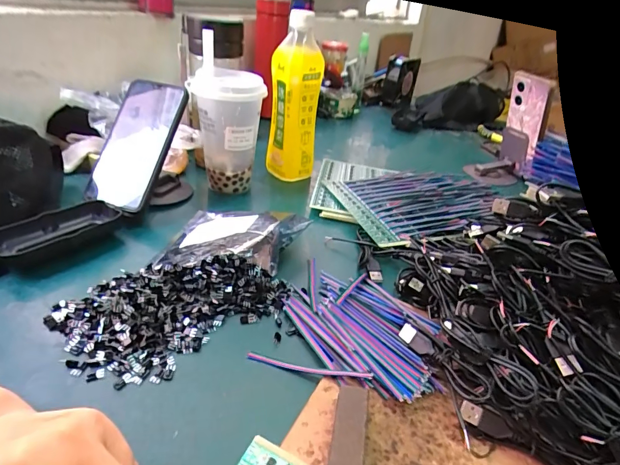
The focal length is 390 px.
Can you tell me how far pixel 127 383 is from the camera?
273 millimetres

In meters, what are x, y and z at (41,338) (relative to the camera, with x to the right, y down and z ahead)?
(-0.205, 0.081, 0.296)

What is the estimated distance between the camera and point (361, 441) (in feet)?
0.745

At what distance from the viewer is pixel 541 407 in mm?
245

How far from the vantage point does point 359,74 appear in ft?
2.967

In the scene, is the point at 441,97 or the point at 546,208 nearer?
the point at 546,208

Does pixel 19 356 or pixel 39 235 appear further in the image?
pixel 39 235

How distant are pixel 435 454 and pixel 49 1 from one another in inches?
26.16

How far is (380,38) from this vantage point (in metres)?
1.094

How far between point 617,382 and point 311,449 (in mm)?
198

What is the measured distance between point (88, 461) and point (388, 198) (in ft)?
1.398

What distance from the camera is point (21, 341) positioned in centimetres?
29.1

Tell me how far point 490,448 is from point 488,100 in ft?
2.988

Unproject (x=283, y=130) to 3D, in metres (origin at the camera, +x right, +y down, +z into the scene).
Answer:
(-0.037, -0.143, 0.543)

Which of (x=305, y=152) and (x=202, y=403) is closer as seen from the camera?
(x=202, y=403)

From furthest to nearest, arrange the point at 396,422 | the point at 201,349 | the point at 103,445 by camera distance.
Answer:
the point at 201,349, the point at 396,422, the point at 103,445

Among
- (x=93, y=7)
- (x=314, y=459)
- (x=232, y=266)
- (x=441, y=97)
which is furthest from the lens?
(x=441, y=97)

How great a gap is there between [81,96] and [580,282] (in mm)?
585

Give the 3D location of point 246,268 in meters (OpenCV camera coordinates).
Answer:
(-0.059, 0.034, 0.362)

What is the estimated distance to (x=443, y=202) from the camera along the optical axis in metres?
0.521

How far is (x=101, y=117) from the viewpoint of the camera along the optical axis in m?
0.518

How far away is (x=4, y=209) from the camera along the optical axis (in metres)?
0.389

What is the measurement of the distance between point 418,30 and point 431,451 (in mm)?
1426
